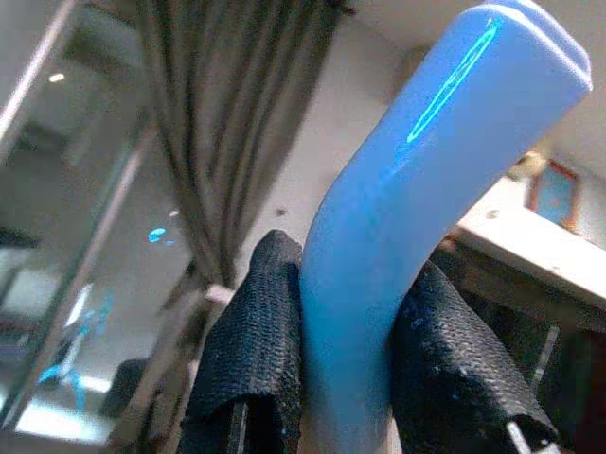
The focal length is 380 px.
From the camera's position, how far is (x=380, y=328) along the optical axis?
2.66 inches

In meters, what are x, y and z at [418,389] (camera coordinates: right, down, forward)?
(0.017, 0.025, 0.058)

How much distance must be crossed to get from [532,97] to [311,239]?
4.4 cm

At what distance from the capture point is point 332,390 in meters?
0.071

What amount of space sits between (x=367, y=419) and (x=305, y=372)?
0.051 feet

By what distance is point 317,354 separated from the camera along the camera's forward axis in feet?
0.227

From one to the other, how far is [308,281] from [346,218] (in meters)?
0.013

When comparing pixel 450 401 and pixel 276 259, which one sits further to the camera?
pixel 276 259

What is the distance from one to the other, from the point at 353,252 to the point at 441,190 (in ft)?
0.057

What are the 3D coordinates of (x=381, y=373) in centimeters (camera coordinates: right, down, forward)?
(1.4, 2.7, 7.0)

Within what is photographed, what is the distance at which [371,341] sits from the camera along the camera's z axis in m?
0.068

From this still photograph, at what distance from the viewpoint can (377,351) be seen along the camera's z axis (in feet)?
0.225

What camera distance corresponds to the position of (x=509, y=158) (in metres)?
0.065

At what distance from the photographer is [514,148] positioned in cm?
6.5

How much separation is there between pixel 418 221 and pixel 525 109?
1.02 inches

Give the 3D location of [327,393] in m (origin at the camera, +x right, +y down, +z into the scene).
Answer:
(0.005, 0.032, 0.071)

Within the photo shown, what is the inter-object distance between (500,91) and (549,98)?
12 millimetres

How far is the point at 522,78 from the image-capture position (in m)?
0.061

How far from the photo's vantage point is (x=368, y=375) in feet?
0.228
